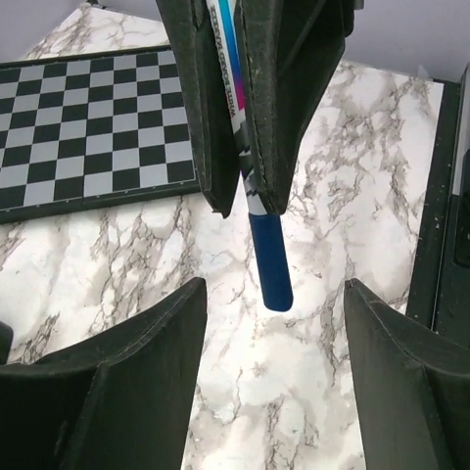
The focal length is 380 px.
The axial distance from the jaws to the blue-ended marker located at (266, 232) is 0.5 centimeters.
